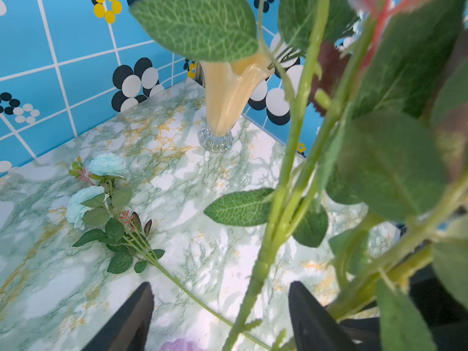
To face the yellow vase located at (228, 97) head-on, the hand should translate 22 millimeters right and 33 millimeters up.
Along the camera's viewing axis, the yellow vase located at (228, 97) is 394 millimeters out.
